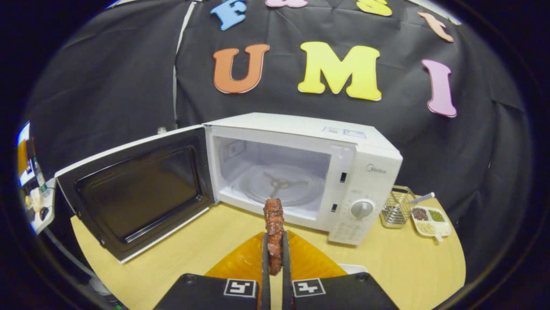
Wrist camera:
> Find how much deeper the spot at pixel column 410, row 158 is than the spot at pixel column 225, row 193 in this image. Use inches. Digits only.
6.2
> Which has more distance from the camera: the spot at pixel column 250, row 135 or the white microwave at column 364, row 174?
spot at pixel column 250, row 135
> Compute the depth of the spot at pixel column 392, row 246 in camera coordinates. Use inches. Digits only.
11.2
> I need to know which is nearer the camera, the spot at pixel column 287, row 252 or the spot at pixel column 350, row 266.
spot at pixel column 287, row 252
